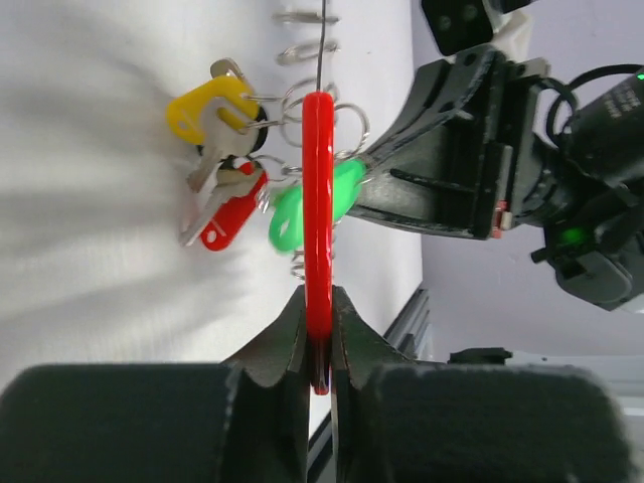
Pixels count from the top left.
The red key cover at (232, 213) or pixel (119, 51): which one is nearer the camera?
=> Pixel (119, 51).
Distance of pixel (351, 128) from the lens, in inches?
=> 15.7 in.
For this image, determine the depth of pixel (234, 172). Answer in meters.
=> 0.171 m.
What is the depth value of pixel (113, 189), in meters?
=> 0.146 m.
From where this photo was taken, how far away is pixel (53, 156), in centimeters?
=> 12.6 cm.
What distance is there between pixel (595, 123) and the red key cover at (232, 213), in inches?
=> 8.4 in.
